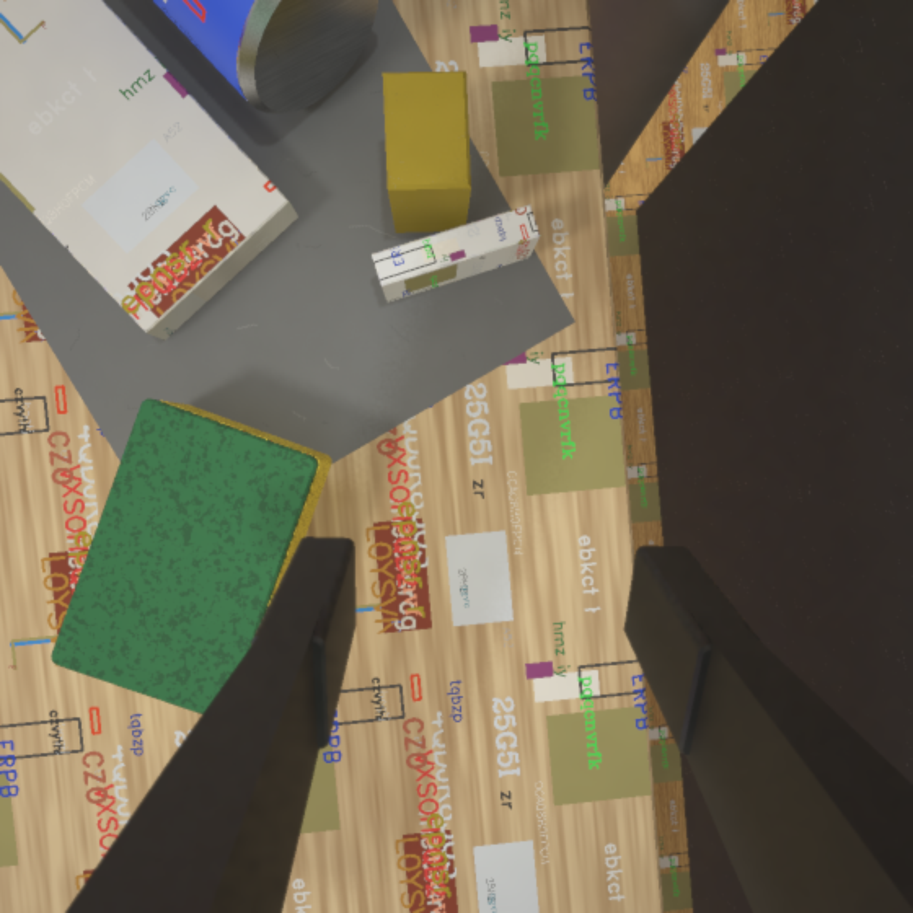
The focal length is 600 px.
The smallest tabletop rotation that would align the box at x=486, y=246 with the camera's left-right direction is 18°.
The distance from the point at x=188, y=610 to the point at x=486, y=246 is 19.4 centimetres.
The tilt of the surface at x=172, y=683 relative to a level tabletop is 0°.
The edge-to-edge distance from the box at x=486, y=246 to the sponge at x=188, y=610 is 7.6 centimetres.
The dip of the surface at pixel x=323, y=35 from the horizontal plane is 90°.
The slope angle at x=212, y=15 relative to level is 52°.
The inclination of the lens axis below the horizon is 88°.
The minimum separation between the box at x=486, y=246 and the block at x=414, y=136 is 0.7 centimetres.
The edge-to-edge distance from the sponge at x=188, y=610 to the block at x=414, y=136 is 10.8 centimetres.
